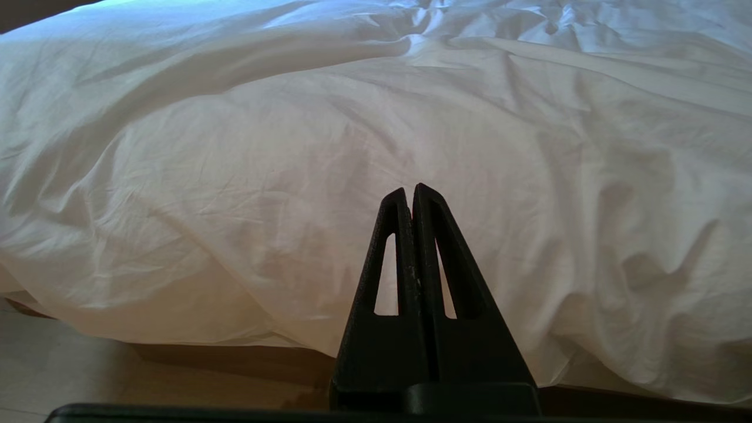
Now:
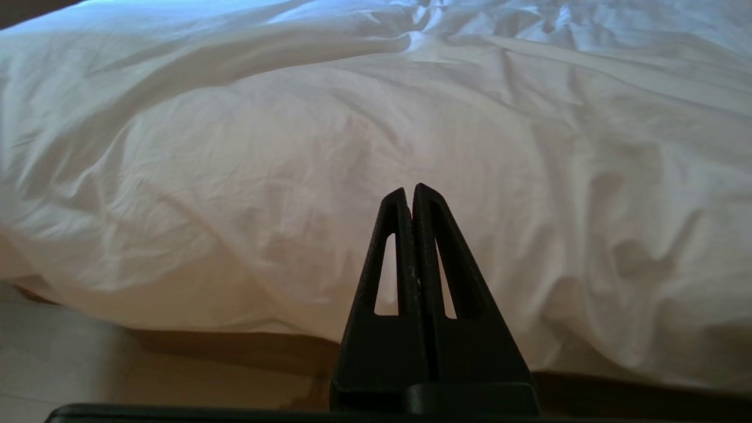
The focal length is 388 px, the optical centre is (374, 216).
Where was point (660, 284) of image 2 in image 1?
[673, 298]
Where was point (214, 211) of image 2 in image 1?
[207, 226]
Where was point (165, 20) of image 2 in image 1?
[159, 26]
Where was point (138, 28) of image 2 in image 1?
[131, 35]
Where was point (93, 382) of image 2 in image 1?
[91, 393]
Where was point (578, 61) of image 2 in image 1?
[583, 64]
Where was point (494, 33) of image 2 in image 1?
[496, 35]
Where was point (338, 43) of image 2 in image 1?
[335, 47]
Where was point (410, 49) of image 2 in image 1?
[410, 53]
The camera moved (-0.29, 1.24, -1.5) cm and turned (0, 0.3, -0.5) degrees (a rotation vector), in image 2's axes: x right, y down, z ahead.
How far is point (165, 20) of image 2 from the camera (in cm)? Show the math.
Same point in image 1: (159, 26)
Lens distortion: small
Without the rotation = (159, 26) rotated by (0, -0.3, 0.5) degrees = (158, 24)
Shift in x = 158 − 165 = -7 px, too small to triangulate
Estimated depth ≈ 58.2 cm
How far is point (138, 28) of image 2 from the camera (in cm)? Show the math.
Same point in image 1: (131, 35)
Lens distortion: small
Without the rotation = (131, 35) rotated by (0, -0.3, 0.5) degrees = (130, 32)
Shift in x = 130 − 138 = -8 px, too small to triangulate
Estimated depth ≈ 54.3 cm
